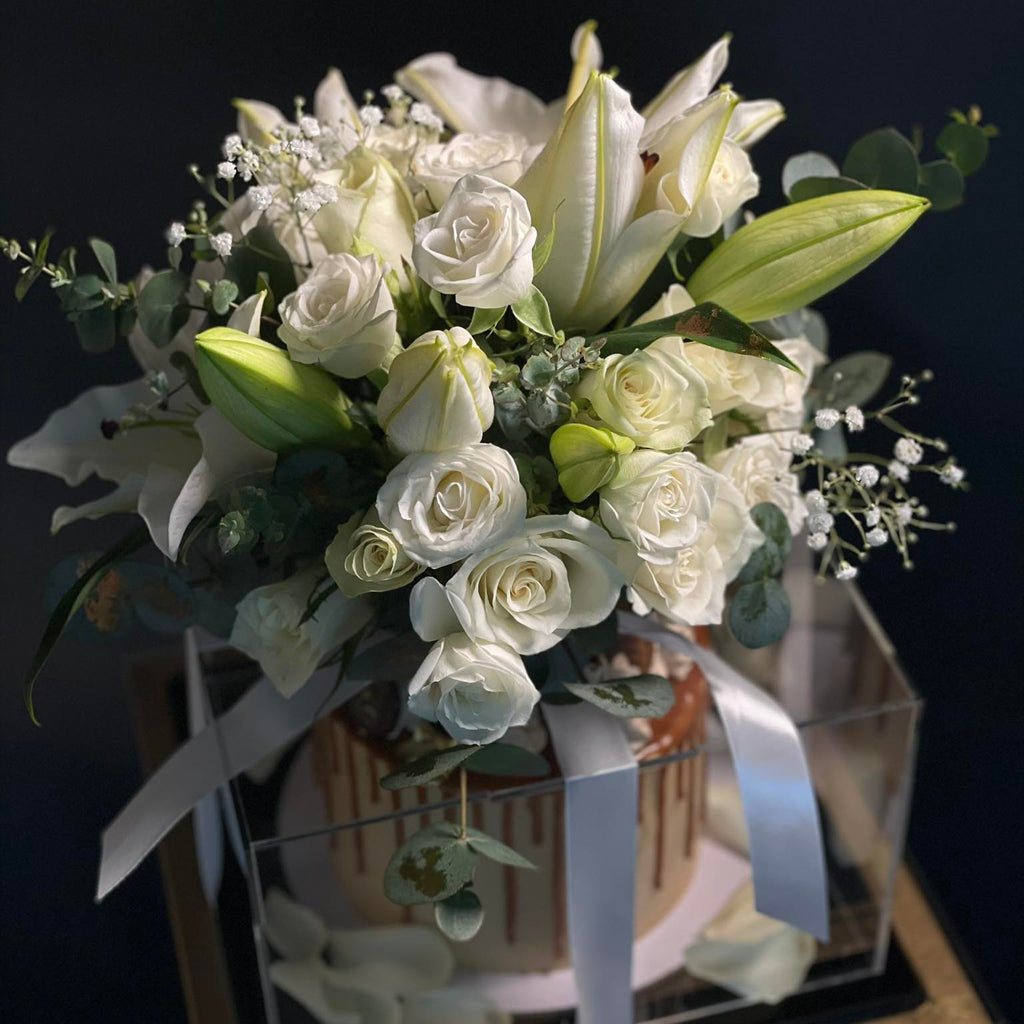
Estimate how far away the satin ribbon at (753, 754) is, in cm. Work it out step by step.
Edge pixels: (665, 627), (819, 941)
Physical size ≈ 18.6 cm
Apparent size = sqrt((819 - 665)^2 + (941 - 627)^2) = 350 px
Focal length ≈ 1390 px
Distance from the camera = focal length * physical size / apparent size = 1390 * 18.6 / 350 = 73.9 cm
